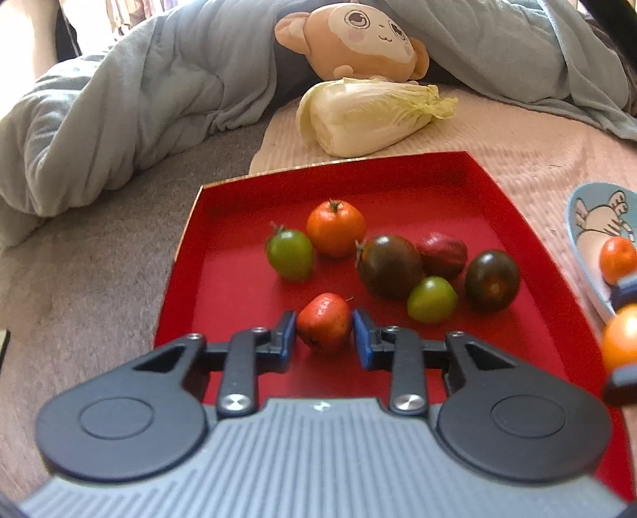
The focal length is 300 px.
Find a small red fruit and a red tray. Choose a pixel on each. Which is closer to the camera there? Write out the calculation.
Small red fruit: at (323, 324), depth ≈ 13.9 cm
Red tray: at (224, 288), depth ≈ 20.0 cm
Comparison: 13.9 < 20.0
Closer to the camera: small red fruit
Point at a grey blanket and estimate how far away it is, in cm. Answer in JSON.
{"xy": [195, 72], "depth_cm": 38.0}
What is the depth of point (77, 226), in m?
0.329
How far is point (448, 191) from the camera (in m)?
0.241
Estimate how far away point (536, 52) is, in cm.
31.9
